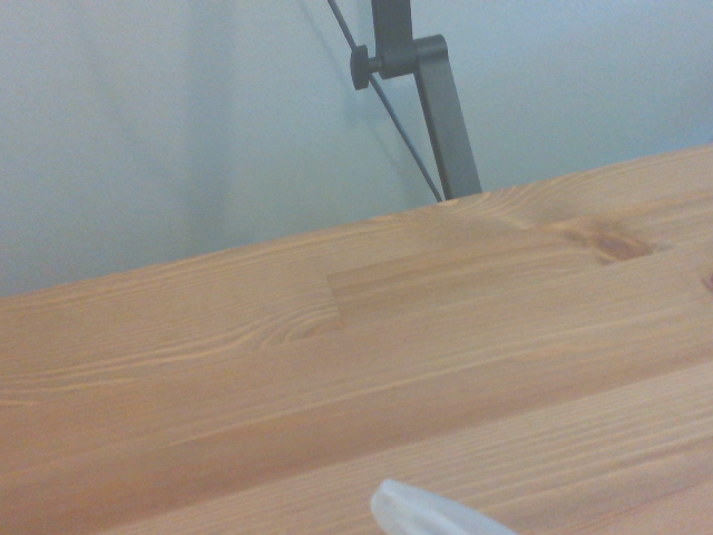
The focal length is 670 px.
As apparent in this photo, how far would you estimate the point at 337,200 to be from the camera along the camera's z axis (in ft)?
2.639

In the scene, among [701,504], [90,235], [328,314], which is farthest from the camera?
[90,235]

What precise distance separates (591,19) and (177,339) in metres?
0.593

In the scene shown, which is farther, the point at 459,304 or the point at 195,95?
the point at 195,95

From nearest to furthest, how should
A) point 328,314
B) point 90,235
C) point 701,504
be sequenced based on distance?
point 701,504 < point 328,314 < point 90,235

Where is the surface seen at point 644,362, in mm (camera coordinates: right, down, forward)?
(155, 47, 362)

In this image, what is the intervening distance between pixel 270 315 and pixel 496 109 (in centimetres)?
49.6

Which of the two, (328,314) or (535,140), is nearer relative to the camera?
(328,314)

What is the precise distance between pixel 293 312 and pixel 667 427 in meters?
0.205

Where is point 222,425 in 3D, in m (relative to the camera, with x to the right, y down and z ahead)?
(-0.066, 0.076, 0.343)

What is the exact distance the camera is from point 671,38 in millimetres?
785

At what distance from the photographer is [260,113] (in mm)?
689

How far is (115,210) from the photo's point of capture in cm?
72.1

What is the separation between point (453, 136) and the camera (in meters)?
0.523

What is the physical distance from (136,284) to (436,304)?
0.592ft

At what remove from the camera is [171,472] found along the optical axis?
1.070 feet

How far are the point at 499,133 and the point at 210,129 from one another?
0.345 meters

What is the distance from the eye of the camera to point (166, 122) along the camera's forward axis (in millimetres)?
665

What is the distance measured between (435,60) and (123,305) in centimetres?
29.7

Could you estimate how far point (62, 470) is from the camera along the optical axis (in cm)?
32.9

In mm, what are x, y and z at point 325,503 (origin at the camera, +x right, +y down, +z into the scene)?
(-13, 105, 313)

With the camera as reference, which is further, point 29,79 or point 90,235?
point 90,235

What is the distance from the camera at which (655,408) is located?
0.343 meters
